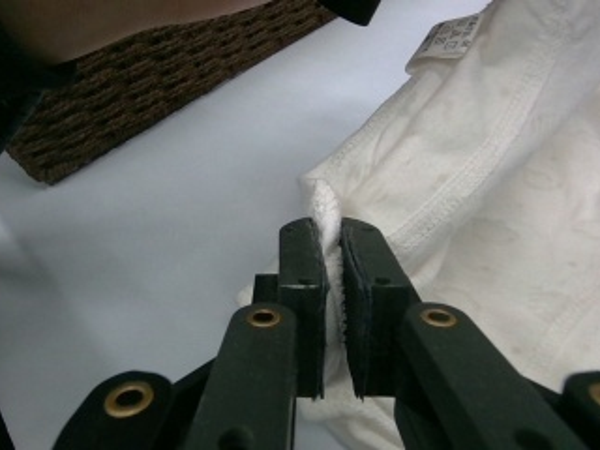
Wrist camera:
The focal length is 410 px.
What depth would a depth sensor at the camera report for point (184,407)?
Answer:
The camera is 6.0 cm from point (184,407).
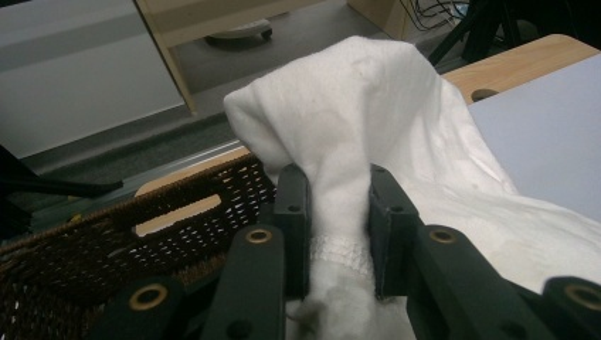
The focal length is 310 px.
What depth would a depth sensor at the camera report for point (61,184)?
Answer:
The camera is 106.8 cm from point (61,184).
